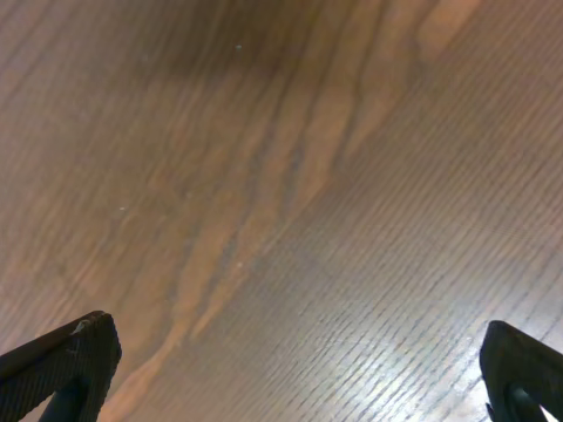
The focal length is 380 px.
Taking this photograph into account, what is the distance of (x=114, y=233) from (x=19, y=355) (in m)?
0.191

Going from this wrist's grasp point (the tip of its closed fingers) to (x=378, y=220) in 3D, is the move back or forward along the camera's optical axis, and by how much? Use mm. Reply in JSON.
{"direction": "forward", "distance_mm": 127}

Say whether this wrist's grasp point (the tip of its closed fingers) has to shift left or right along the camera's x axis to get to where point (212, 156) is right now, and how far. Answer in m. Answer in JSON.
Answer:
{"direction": "left", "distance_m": 0.045}

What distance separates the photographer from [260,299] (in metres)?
0.241

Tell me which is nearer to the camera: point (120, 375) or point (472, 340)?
point (472, 340)

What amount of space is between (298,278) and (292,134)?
88mm

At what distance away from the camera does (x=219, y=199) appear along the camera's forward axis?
0.783 feet

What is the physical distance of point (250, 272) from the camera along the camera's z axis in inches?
9.47

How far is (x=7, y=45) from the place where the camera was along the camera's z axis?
25.4 cm

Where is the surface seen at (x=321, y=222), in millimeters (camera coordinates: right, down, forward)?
(25, 7, 228)

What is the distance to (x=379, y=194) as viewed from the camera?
219 millimetres

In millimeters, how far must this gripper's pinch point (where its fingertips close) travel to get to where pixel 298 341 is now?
153

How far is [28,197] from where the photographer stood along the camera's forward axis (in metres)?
0.265

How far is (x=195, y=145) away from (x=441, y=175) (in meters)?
0.147

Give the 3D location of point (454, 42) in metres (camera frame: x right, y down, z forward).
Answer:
(0.094, -0.092, 0.202)

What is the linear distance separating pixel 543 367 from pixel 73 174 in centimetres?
27.0

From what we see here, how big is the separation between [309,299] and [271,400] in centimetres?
7.4

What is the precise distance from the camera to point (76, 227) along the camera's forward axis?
0.260 meters

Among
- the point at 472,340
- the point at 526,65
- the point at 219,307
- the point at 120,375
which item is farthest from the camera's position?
the point at 120,375

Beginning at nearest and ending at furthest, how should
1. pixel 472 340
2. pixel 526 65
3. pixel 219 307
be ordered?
pixel 526 65 → pixel 472 340 → pixel 219 307

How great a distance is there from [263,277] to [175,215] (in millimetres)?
69

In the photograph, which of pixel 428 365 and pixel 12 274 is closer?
pixel 428 365

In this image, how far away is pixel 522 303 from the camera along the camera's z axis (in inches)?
8.32

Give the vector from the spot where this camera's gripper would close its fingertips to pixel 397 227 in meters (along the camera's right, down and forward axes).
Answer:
(0.064, -0.025, 0.125)

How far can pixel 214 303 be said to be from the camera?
248 millimetres

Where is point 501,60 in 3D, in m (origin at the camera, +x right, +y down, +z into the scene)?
(0.118, -0.081, 0.198)
